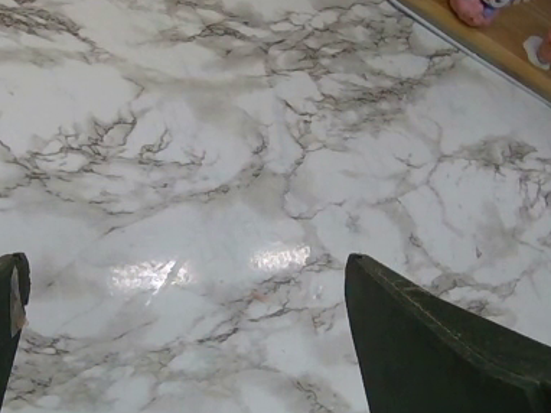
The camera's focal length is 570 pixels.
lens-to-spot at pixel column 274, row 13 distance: 48.8 cm
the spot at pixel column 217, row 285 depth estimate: 38.6 cm
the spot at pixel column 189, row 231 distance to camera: 38.8 cm
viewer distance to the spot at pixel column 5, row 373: 12.9 cm
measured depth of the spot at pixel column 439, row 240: 49.7 cm
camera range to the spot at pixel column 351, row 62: 51.3 cm
